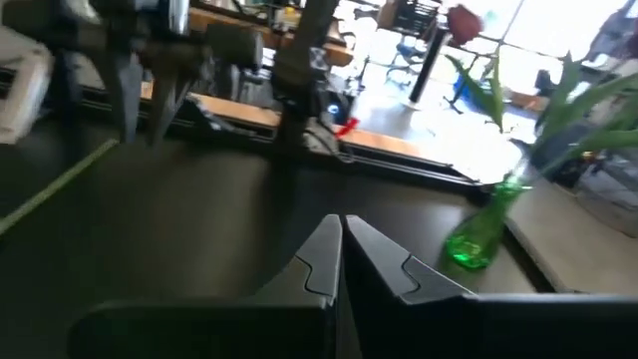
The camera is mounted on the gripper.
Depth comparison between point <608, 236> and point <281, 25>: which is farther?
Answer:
Point <608, 236>.
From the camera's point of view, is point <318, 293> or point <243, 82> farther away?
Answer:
Point <243, 82>.
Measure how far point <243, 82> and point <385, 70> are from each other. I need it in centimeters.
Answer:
216 cm.
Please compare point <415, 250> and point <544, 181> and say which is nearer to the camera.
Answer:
Point <415, 250>.
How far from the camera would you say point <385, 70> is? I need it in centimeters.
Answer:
414 cm.
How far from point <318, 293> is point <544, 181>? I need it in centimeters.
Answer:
355 cm.
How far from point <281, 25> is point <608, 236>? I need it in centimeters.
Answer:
270 cm.
